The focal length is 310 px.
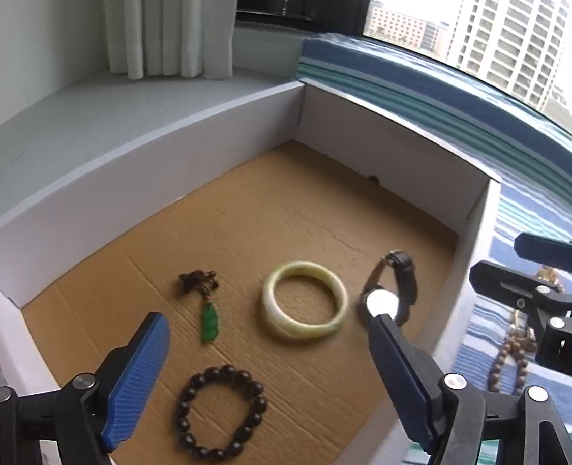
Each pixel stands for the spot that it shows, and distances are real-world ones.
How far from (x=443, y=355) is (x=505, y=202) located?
459 mm

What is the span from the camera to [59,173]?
366 mm

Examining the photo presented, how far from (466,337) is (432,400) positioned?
0.263 m

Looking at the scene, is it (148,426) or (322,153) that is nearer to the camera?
(148,426)

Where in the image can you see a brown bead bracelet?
(510, 355)

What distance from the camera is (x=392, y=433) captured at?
0.419 ft

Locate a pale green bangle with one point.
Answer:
[305, 269]

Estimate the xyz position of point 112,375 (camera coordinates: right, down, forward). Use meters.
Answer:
(-0.048, 0.040, 0.071)

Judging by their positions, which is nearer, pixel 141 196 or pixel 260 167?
pixel 141 196

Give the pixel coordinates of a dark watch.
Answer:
(392, 294)

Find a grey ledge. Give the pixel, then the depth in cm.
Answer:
(92,116), 48.0 cm

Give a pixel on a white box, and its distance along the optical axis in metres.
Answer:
(147, 182), 0.292 metres

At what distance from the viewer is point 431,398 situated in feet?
0.220

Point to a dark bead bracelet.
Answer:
(221, 411)

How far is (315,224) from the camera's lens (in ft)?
1.154

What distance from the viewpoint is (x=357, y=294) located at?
295 mm

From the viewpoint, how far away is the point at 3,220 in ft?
0.579

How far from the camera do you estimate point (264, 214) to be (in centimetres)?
35.0

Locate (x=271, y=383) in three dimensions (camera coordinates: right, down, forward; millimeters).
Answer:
(-10, 117, 224)

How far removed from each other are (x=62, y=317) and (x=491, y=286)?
347mm

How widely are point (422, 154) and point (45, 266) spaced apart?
43.7 centimetres

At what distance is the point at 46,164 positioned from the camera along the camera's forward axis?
37.7 cm
